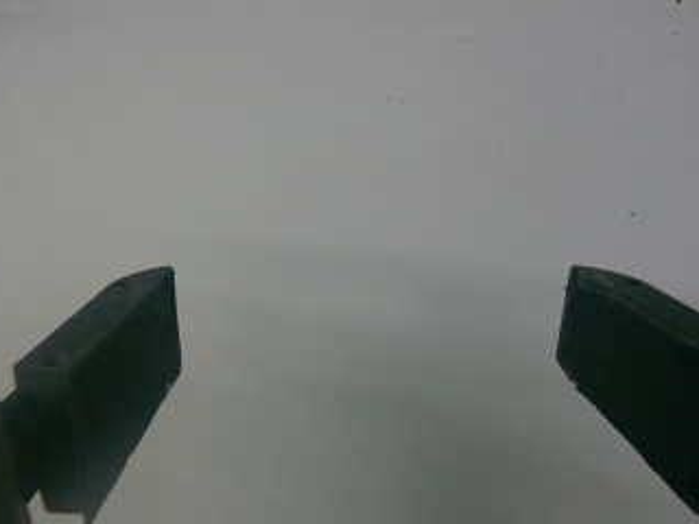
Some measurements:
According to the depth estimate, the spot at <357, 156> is 19.6 centimetres from the camera.
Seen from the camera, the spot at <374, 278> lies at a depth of 16.6 centimetres.
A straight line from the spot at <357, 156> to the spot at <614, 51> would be 12.5 centimetres long.
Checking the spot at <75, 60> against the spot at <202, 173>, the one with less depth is the spot at <202, 173>.
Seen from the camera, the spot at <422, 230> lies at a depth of 17.5 centimetres.
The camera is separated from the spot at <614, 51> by 21.3 centimetres.
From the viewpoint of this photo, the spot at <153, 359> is 8.6 centimetres away.
